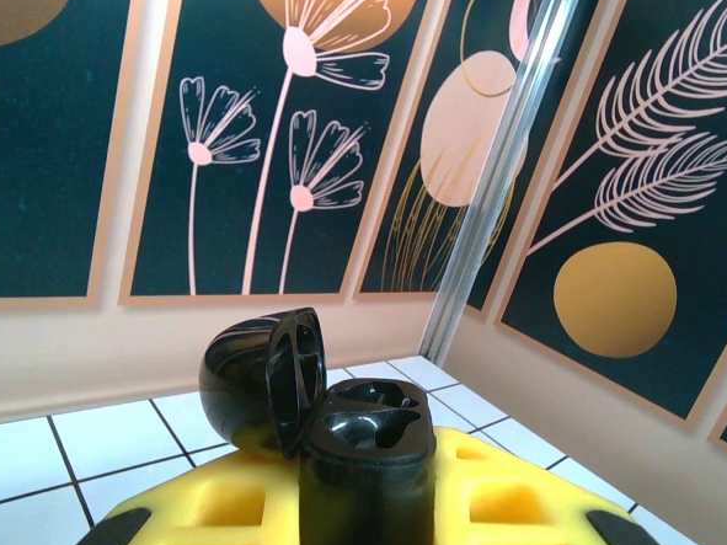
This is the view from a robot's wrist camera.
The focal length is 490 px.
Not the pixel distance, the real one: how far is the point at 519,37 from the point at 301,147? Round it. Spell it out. Forty-four centimetres
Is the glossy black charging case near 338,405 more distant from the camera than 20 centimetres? No
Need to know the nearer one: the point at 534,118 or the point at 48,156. The point at 48,156
